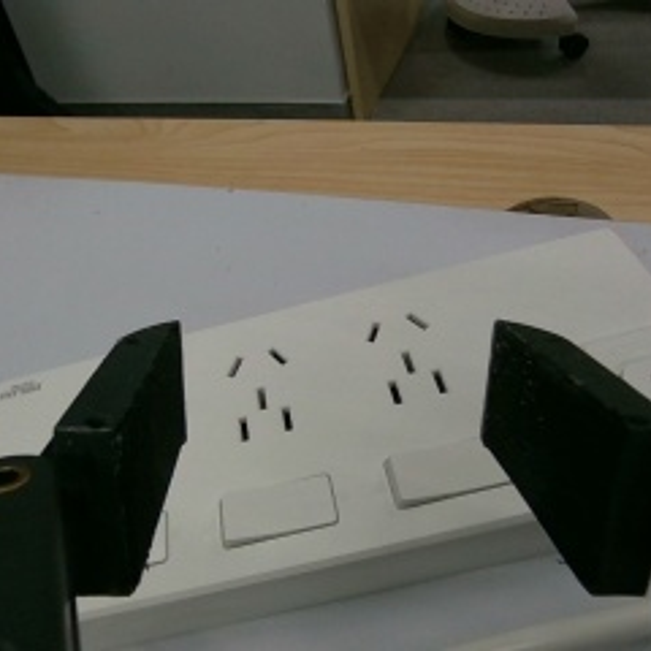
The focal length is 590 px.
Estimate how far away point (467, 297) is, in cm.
18.2
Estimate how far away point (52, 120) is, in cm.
45.1
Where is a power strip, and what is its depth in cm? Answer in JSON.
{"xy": [343, 495], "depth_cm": 14.9}
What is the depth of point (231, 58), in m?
1.43
